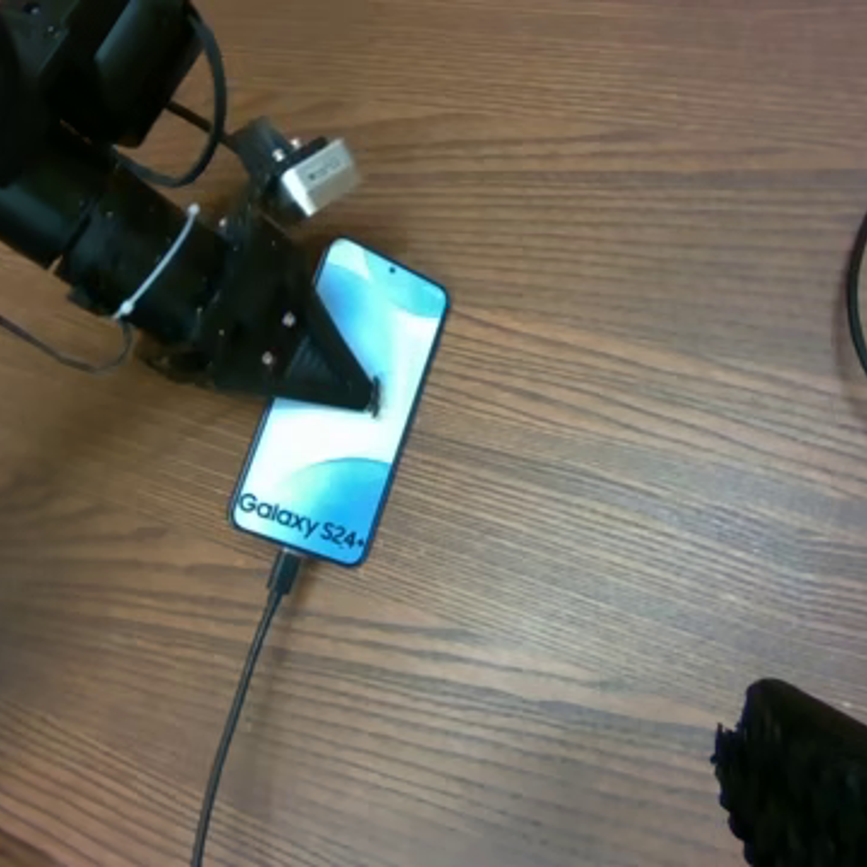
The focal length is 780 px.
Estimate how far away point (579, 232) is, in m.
0.421
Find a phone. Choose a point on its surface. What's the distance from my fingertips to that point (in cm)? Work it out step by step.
Where the fingertips would meet: pixel (360, 716), depth ≈ 9.5 cm
Phone: pixel (311, 492), depth ≈ 40.8 cm
Ahead = object depth - fingertip depth = 40.8 - 9.5 = 31.3 cm
Right of the fingertips ≈ -2.6 cm
Down from the fingertips ≈ -0.2 cm
Distance = √(ahead² + right² + down²) = √(31.3² + (-2.6)² + (-0.2)²) = 31.4 cm
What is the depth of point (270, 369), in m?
0.362
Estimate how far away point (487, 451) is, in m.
0.404
